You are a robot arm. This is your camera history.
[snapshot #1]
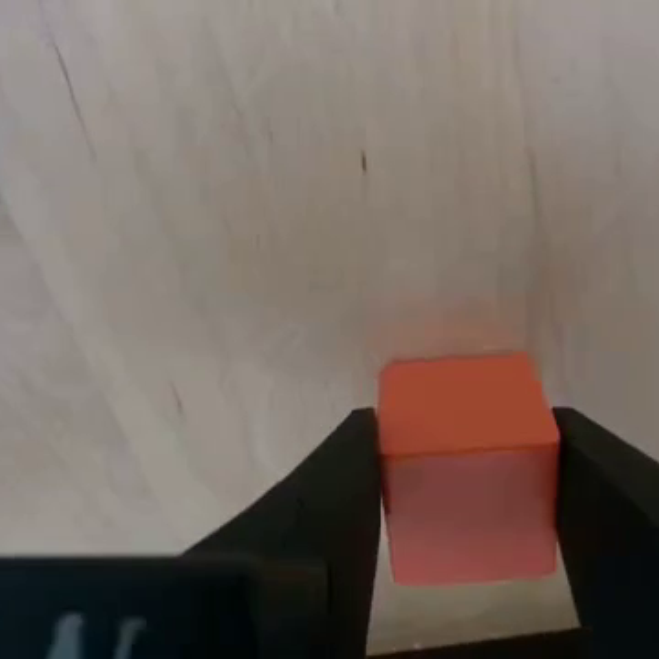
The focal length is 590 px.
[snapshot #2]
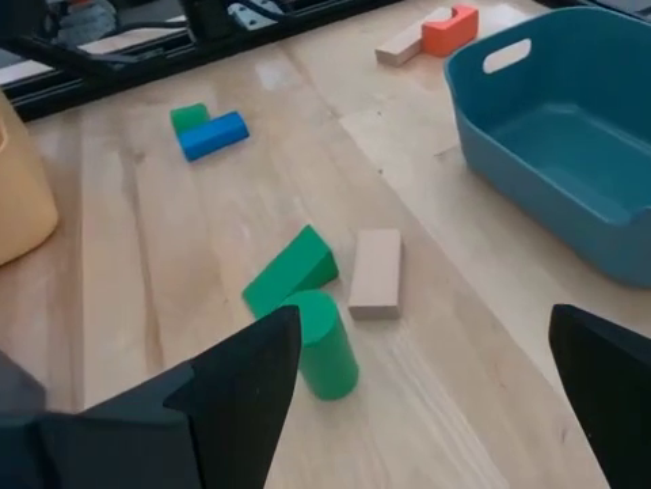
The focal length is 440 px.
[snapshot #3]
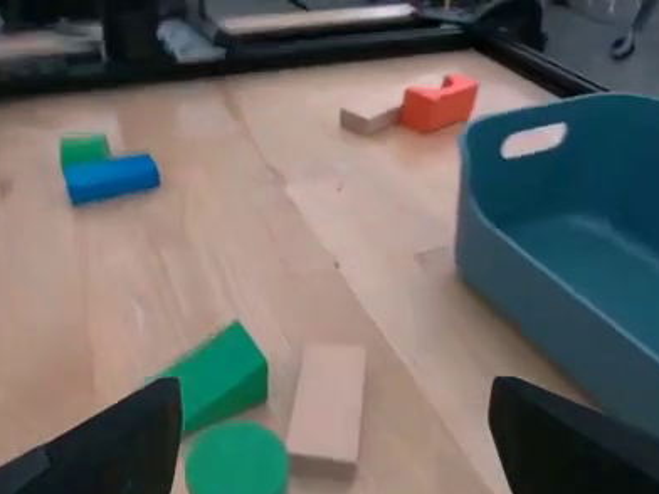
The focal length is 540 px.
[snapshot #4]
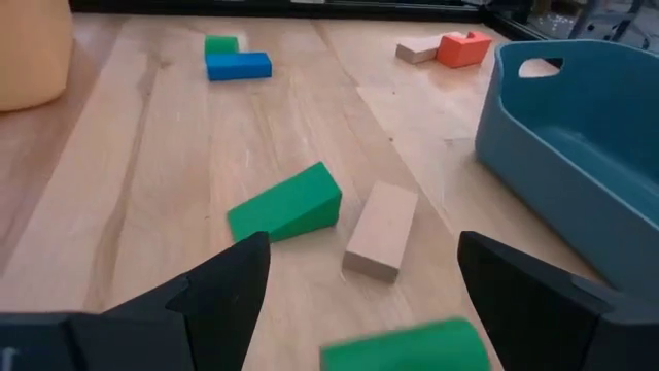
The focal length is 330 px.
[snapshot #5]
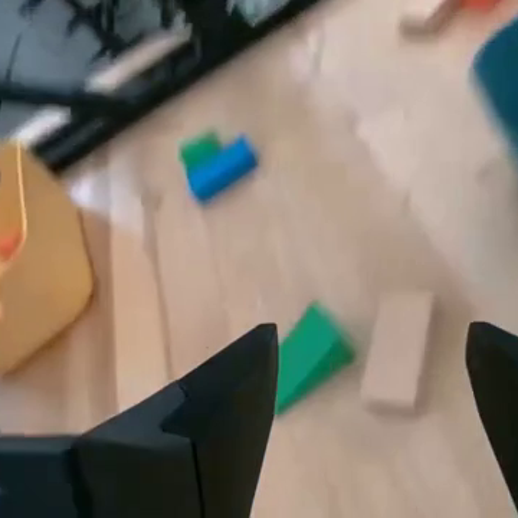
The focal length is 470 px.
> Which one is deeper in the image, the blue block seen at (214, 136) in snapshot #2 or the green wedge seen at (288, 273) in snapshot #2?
The blue block
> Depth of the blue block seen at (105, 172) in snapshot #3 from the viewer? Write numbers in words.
Fourteen inches
